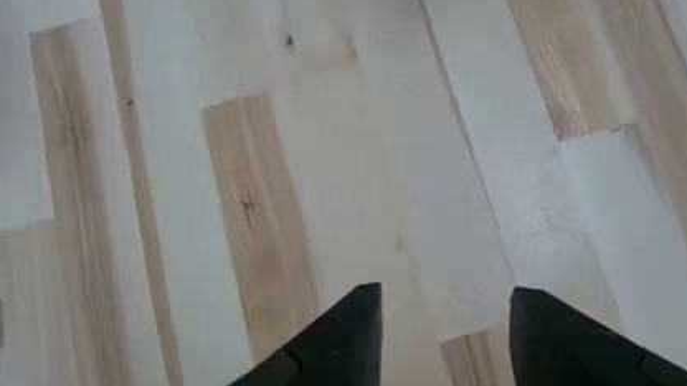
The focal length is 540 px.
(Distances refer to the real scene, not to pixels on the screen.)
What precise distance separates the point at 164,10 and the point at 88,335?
0.598 ft

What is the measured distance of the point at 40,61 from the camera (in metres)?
0.322

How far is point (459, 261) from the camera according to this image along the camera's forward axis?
10.30 inches

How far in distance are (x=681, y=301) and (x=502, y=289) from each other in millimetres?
86

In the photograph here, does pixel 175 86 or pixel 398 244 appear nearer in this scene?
pixel 398 244

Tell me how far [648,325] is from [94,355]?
27.2 cm

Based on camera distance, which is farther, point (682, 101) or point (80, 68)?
point (80, 68)

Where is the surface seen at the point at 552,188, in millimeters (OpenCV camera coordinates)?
(106, -2, 264)

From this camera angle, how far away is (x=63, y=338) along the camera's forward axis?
11.04 inches

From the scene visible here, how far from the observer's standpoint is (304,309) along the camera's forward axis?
267 mm

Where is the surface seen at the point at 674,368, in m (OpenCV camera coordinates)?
(0.043, 0.023, 0.065)

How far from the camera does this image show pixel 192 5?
31.8cm

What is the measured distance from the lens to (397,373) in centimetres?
25.3

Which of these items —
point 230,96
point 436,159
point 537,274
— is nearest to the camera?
point 537,274

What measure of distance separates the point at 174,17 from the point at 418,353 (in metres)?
0.230

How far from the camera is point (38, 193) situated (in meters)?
0.302

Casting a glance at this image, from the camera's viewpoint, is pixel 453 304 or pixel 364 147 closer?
pixel 453 304

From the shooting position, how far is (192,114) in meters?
0.302

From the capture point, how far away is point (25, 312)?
28.7cm

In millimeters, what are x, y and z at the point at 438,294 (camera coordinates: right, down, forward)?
(47, 50, 259)

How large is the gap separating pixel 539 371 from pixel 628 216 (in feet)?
0.667

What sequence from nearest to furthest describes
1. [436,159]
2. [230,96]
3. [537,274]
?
[537,274] < [436,159] < [230,96]

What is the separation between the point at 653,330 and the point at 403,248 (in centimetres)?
12.6
